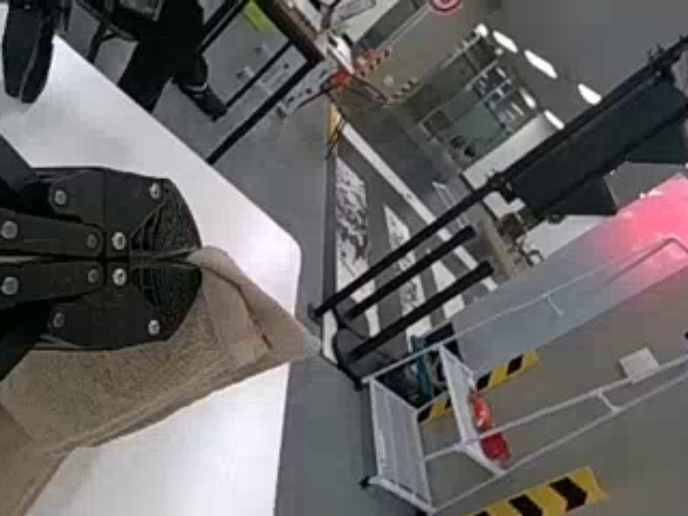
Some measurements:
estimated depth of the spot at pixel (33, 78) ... 58.0 cm
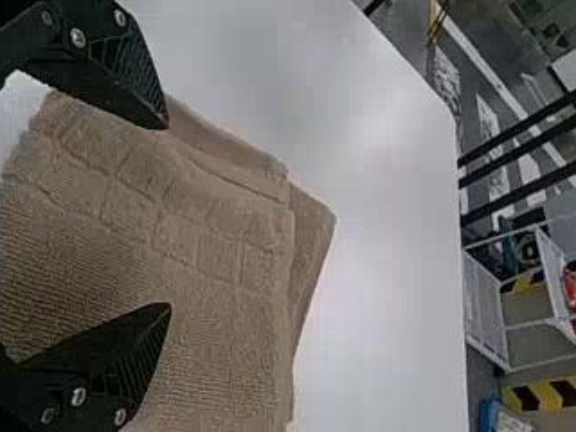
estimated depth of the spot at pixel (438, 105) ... 71.4 cm
